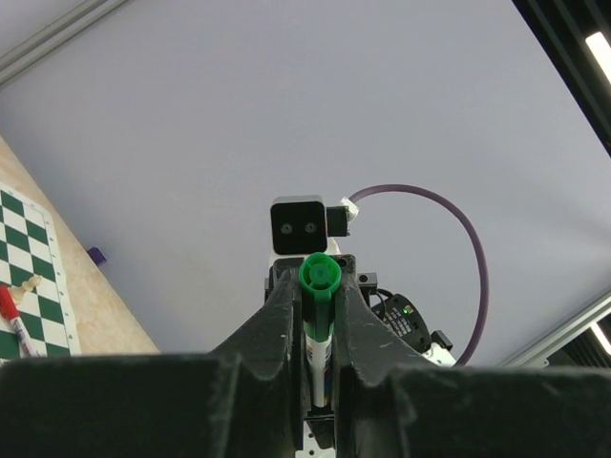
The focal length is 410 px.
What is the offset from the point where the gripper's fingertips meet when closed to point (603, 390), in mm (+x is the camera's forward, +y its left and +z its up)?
(-117, -19, 6)

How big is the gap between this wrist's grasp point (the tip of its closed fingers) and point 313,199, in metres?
0.171

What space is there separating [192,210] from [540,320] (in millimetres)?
740

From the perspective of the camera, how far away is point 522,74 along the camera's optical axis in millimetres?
797

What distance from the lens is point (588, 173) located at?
2.672ft

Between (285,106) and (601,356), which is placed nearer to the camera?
(285,106)

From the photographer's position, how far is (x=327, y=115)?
2.597 ft

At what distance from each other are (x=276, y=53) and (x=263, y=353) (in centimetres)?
78.9

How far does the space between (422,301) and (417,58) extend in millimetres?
478

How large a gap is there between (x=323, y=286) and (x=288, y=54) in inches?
29.24

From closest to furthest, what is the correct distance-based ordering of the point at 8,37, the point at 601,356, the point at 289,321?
the point at 289,321, the point at 8,37, the point at 601,356

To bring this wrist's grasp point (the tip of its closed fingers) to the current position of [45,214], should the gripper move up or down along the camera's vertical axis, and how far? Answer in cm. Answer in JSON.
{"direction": "up", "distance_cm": 4.4}

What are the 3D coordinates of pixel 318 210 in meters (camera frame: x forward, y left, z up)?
(0.314, -0.010, 0.014)

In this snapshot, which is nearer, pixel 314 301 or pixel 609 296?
pixel 314 301

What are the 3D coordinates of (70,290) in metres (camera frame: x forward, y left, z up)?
(0.625, 0.352, -0.092)

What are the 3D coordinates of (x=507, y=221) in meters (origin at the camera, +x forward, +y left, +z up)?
(0.817, -0.408, 0.015)

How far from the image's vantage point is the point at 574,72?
225.7 centimetres

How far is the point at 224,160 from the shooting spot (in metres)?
0.791

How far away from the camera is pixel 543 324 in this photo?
0.837 meters

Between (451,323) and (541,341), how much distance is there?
0.650 feet

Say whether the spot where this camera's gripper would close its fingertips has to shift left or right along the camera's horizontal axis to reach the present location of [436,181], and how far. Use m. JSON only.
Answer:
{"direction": "right", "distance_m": 0.255}

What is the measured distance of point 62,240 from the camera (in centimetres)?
69.1

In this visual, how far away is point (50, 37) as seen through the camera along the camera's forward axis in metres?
0.750

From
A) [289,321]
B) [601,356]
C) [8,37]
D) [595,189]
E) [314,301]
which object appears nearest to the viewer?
[289,321]

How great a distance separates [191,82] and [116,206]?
27.4cm

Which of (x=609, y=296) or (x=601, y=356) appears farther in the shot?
(x=601, y=356)

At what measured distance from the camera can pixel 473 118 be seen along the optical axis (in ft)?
2.624
